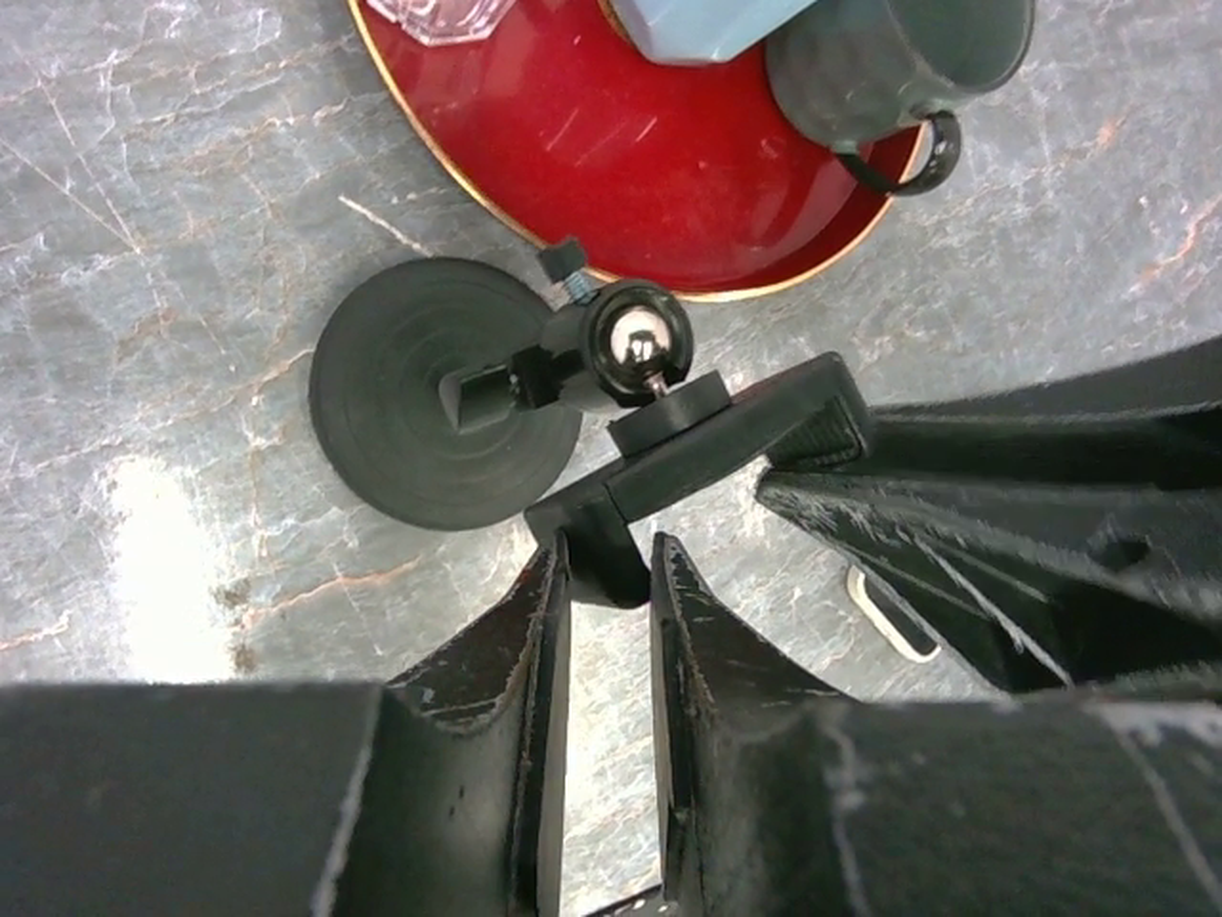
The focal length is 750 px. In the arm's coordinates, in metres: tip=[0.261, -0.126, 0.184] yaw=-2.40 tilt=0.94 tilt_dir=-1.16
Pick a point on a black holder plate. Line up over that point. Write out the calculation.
Black holder plate: at (711, 436)
Going straight down, the gripper lands at: (452, 504)
Gap right in the picture ≈ 0.017 m
Gap up in the picture ≈ 0.023 m
Picture right, in the arm's axes = (cos(yaw), sin(yaw)) = (cos(-2.40), sin(-2.40)) = (-0.737, -0.675)
Picture up, in the arm's axes = (-sin(yaw), cos(yaw)) = (0.675, -0.737)
Move = gap right × picture right + gap up × picture up = 0.017 × (-0.737, -0.675) + 0.023 × (0.675, -0.737) = (0.003, -0.028) m
Goal = tip + move = (0.261, -0.126) + (0.003, -0.028) = (0.264, -0.154) m
Length of the move = √(0.003² + (-0.028)²) = 0.028 m
Lined up already (within 0.02 m)? 0.028 ≥ 0.02, so no
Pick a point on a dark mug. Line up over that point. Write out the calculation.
Dark mug: at (898, 67)
Going straight down, the gripper lands at: (452, 504)
Gap right in the picture ≈ 0.173 m
Gap up in the picture ≈ 0.180 m
Picture right, in the arm's axes = (cos(yaw), sin(yaw)) = (cos(-2.40), sin(-2.40)) = (-0.737, -0.675)
Picture up, in the arm's axes = (-sin(yaw), cos(yaw)) = (0.675, -0.737)
Move = gap right × picture right + gap up × picture up = 0.173 × (-0.737, -0.675) + 0.180 × (0.675, -0.737) = (-0.006, -0.249) m
Goal = tip + move = (0.261, -0.126) + (-0.006, -0.249) = (0.255, -0.375) m
Length of the move = √((-0.006)² + (-0.249)²) = 0.249 m
Lined up already (within 0.02 m)? 0.249 ≥ 0.02, so no
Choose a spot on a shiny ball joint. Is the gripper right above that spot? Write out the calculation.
Shiny ball joint: at (636, 339)
Going straight down, the gripper lands at: (452, 504)
Gap right in the picture ≈ 0.007 m
Gap up in the picture ≈ 0.044 m
Picture right, in the arm's axes = (cos(yaw), sin(yaw)) = (cos(-2.40), sin(-2.40)) = (-0.737, -0.675)
Picture up, in the arm's axes = (-sin(yaw), cos(yaw)) = (0.675, -0.737)
Move = gap right × picture right + gap up × picture up = 0.007 × (-0.737, -0.675) + 0.044 × (0.675, -0.737) = (0.025, -0.037) m
Goal = tip + move = (0.261, -0.126) + (0.025, -0.037) = (0.286, -0.163) m
Length of the move = √(0.025² + (-0.037)²) = 0.045 m
Lined up (within 0.02 m)? 0.045 ≥ 0.02, so no
